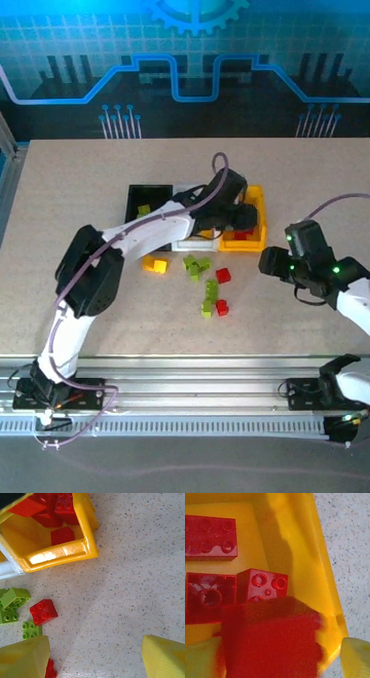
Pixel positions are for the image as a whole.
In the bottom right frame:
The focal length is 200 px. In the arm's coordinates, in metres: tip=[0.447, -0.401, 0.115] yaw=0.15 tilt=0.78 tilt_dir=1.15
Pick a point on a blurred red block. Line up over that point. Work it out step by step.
Blurred red block: at (270, 652)
Spot straight below the gripper: (283, 647)
Gap right in the image ≈ -0.012 m
Gap up in the image ≈ 0.002 m
Image right, in the arm's axes = (cos(yaw), sin(yaw)) = (cos(0.15), sin(0.15)) = (0.989, 0.149)
Image up, in the arm's axes = (-sin(yaw), cos(yaw)) = (-0.149, 0.989)
Move = gap right × image right + gap up × image up = -0.012 × (0.989, 0.149) + 0.002 × (-0.149, 0.989) = (-0.012, 0.000) m
New position = tip + move = (0.447, -0.401) + (-0.012, 0.000) = (0.435, -0.401) m
Distance to move = √((-0.012)² + 0.000²) = 0.012 m
Already lined up (within 0.02 m)? 0.012 < 0.02, so yes
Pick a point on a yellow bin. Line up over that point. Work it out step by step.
Yellow bin: at (314, 560)
Spot straight below the gripper: (283, 647)
Gap right in the image ≈ 0.034 m
Gap up in the image ≈ 0.049 m
Image right, in the arm's axes = (cos(yaw), sin(yaw)) = (cos(0.15), sin(0.15)) = (0.989, 0.149)
Image up, in the arm's axes = (-sin(yaw), cos(yaw)) = (-0.149, 0.989)
Move = gap right × image right + gap up × image up = 0.034 × (0.989, 0.149) + 0.049 × (-0.149, 0.989) = (0.026, 0.054) m
New position = tip + move = (0.447, -0.401) + (0.026, 0.054) = (0.473, -0.347) m
Distance to move = √(0.026² + 0.054²) = 0.060 m
Already lined up (within 0.02 m)? 0.060 ≥ 0.02, so no
